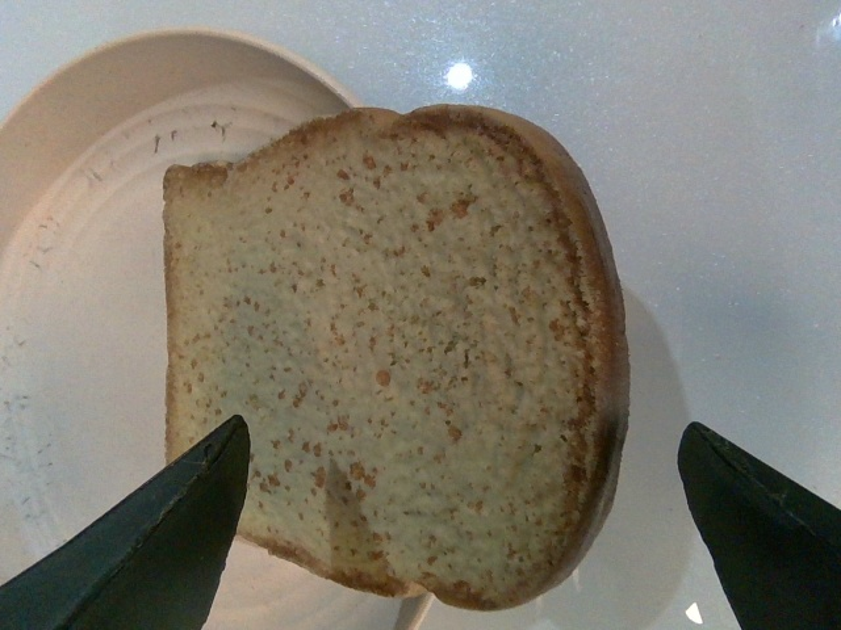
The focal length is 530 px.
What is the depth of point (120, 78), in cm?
17.1
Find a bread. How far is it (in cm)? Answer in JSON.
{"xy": [394, 353], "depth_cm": 11.3}
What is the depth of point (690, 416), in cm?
14.2
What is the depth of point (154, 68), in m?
0.168
